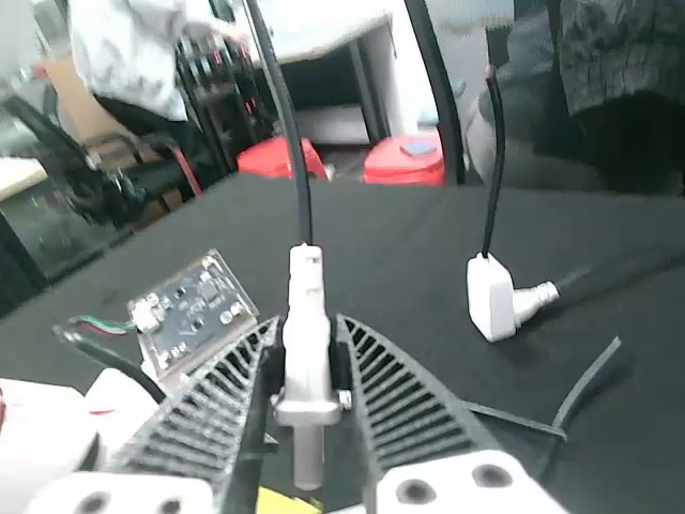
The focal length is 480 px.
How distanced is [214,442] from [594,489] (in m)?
0.216

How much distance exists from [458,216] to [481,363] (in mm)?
177

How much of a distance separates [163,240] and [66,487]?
0.530 meters

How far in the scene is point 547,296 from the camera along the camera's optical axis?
12.74 inches

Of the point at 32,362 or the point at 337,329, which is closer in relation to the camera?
the point at 337,329

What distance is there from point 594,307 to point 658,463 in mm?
109

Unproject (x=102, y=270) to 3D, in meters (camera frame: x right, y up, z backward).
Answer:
(-0.263, -0.023, -0.549)

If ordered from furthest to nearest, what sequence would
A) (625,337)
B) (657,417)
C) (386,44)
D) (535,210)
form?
(386,44), (535,210), (625,337), (657,417)

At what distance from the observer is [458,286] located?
0.370 meters

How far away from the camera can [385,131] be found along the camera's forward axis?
2.079m

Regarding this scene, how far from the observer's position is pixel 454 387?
11.62 inches

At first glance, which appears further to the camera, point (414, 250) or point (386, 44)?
point (386, 44)

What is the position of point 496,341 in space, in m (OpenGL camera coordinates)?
(0.104, -0.059, -0.316)

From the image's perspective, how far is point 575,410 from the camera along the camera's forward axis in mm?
264

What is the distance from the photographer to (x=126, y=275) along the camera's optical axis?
52.4 centimetres

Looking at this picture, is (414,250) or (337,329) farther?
(414,250)

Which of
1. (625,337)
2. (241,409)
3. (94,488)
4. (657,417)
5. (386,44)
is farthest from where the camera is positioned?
(386,44)

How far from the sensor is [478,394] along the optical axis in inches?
11.28

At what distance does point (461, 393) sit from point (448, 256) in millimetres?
140

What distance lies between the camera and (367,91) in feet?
6.583

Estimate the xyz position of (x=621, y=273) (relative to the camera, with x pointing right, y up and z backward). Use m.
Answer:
(0.195, -0.016, -0.334)

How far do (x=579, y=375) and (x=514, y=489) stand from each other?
24.1cm

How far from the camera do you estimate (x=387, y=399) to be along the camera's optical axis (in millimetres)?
95
